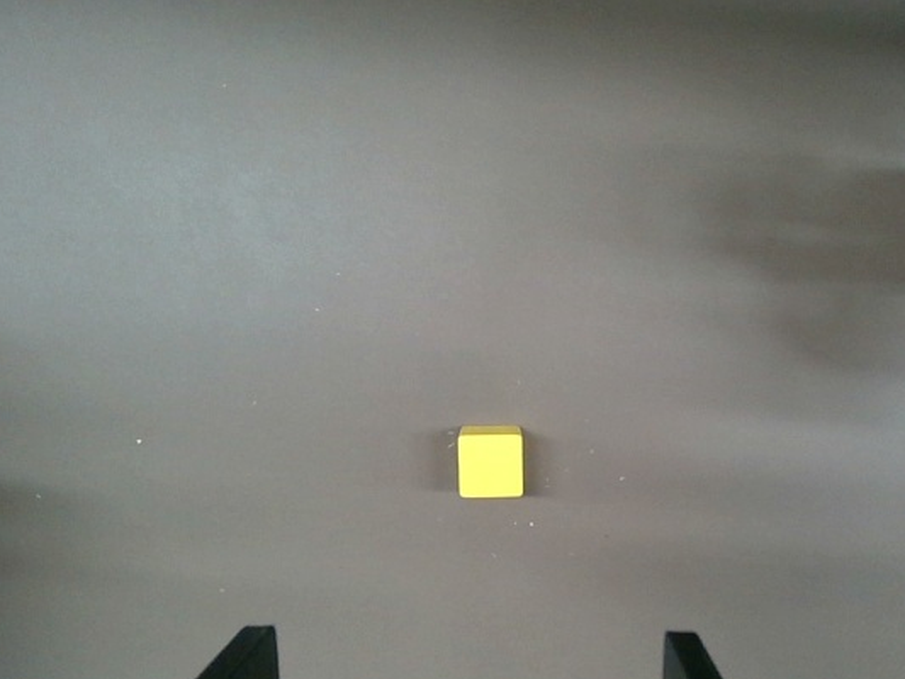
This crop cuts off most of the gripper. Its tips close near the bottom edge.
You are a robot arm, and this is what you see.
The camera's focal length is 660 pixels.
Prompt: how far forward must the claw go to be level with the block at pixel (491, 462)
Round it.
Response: About 35 centimetres.

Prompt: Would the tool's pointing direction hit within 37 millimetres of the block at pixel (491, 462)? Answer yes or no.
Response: Yes

